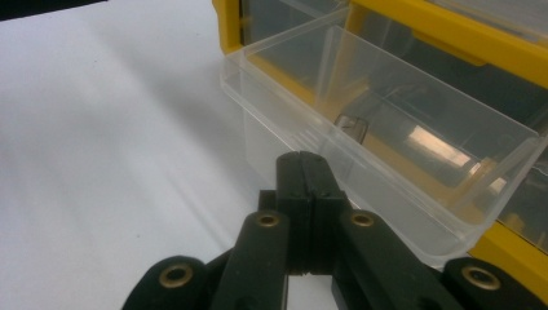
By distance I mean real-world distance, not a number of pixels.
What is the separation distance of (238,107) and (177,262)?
0.214 metres

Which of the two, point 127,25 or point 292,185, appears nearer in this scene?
point 292,185

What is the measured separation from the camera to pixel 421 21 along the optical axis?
0.143 metres

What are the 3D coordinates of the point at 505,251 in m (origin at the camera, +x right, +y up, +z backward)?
(0.137, -0.057, -0.164)

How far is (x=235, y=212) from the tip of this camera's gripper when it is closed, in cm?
9.5

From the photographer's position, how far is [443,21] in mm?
136

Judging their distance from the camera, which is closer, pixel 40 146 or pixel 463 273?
pixel 463 273

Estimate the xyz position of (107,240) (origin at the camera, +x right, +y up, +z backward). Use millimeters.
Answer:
(-104, -54, -175)

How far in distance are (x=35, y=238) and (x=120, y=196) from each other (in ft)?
0.170

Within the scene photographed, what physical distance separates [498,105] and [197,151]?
19.7cm

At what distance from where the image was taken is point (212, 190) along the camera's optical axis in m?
0.204

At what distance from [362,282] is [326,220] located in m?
0.021

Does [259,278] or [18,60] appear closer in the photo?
[259,278]

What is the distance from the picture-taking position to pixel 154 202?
194 mm

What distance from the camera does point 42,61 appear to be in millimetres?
286

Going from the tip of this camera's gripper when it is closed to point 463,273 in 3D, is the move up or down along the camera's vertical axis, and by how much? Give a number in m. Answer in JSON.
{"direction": "down", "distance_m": 0.017}

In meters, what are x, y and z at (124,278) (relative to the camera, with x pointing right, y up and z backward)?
(-0.086, -0.072, -0.162)

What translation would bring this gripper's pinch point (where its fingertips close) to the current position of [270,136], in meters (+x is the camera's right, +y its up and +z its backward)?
(-0.010, 0.015, -0.019)

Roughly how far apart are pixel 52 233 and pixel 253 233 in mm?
178

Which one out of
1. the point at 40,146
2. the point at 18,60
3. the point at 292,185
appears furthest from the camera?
the point at 18,60

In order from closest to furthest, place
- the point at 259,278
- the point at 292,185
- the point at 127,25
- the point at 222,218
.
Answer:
the point at 259,278
the point at 292,185
the point at 222,218
the point at 127,25

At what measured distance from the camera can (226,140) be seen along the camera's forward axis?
0.236 m

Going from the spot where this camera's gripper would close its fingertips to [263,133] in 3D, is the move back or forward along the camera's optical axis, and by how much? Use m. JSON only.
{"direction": "forward", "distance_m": 0.026}

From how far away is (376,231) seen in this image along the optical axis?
0.066 meters

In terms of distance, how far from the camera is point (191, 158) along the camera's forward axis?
0.725 ft

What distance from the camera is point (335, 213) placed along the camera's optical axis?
2.98 inches
